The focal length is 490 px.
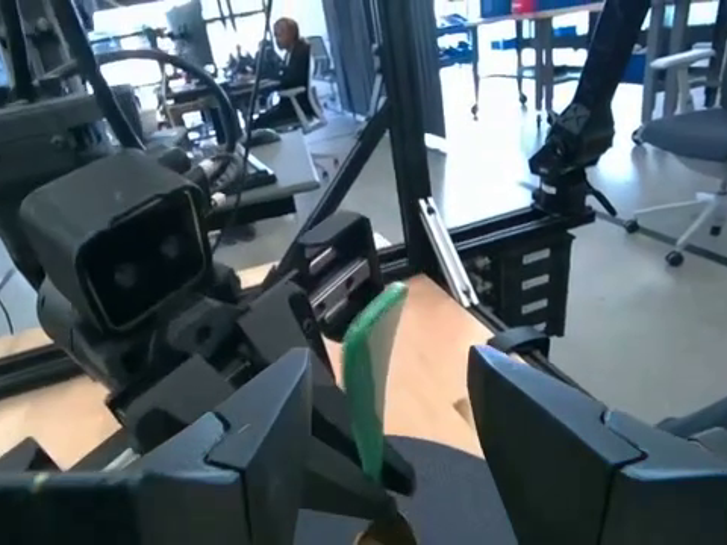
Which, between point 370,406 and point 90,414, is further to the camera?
point 90,414

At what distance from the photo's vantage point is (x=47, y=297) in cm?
22.0

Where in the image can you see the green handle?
[373,371]

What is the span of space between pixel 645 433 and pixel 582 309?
7.030 feet

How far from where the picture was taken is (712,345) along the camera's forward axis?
1.726 m

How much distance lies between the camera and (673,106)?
109.38 inches

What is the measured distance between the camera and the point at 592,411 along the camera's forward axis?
0.243 ft

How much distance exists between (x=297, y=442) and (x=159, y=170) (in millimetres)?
123

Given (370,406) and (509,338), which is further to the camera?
(509,338)

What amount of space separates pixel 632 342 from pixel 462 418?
1628 mm

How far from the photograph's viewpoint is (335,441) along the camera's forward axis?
0.487 feet

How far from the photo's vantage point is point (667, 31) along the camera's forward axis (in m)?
3.058

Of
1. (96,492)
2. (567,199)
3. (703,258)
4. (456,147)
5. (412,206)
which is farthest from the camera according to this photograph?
(456,147)

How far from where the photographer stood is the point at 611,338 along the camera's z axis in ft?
6.051

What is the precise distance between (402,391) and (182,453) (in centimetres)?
43.1

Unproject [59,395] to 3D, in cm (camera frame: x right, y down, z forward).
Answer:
(-35.5, 14.4, 55.0)

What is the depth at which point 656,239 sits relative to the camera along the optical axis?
8.094 feet

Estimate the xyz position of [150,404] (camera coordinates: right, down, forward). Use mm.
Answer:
(-67, 41, 149)
